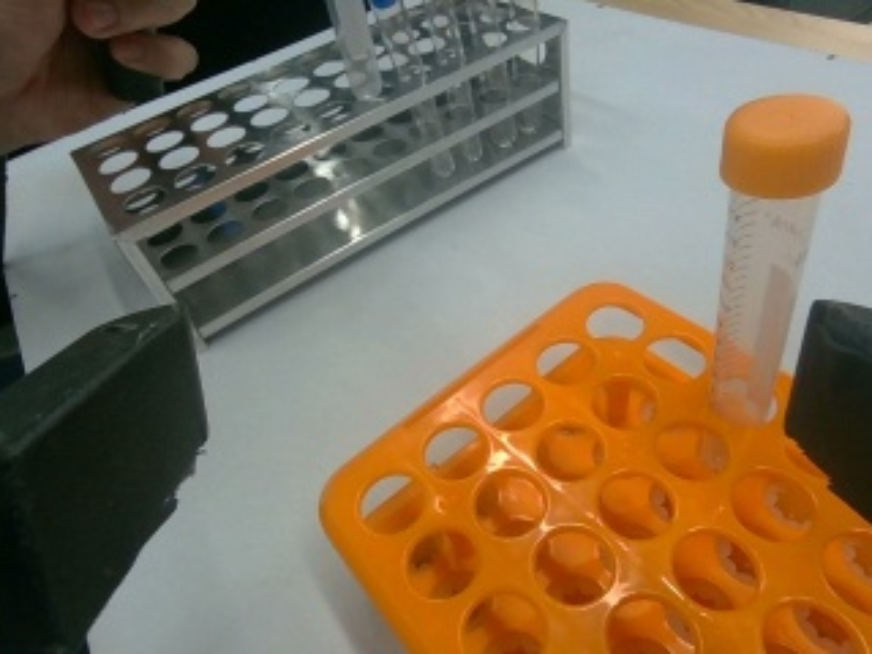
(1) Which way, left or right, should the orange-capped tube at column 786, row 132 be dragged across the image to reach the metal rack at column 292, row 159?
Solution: left
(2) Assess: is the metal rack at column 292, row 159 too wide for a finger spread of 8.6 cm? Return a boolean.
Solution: true
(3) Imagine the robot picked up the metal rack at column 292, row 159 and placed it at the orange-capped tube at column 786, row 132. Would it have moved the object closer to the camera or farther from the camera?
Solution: closer
